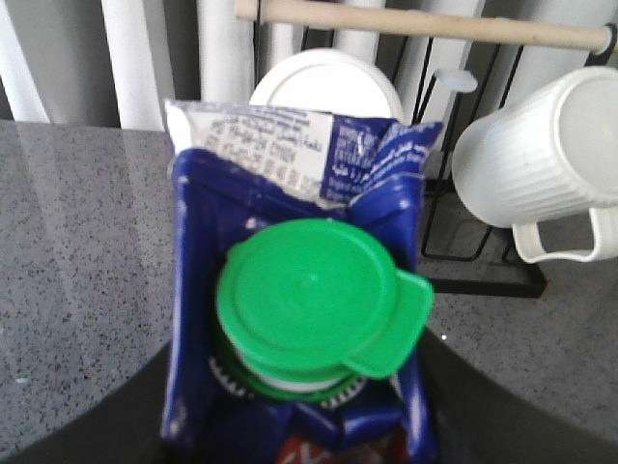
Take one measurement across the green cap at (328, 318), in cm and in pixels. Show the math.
True size ≈ 2.9 cm
Edge pixels: (294, 221), (352, 384)
Apparent size = √((352 − 294)² + (384 − 221)²) = 173 px
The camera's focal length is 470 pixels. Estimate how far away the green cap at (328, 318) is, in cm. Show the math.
Distance = focal length × true size ÷ apparent size = 470 × 2.9 ÷ 173 = 7.9 cm
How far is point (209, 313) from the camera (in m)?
0.079
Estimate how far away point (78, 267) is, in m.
0.347
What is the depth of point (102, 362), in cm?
29.1
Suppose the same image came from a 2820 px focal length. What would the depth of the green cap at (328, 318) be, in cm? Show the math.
Distance = focal length × true size ÷ apparent size = 2820 × 2.9 ÷ 173 = 47.3 cm
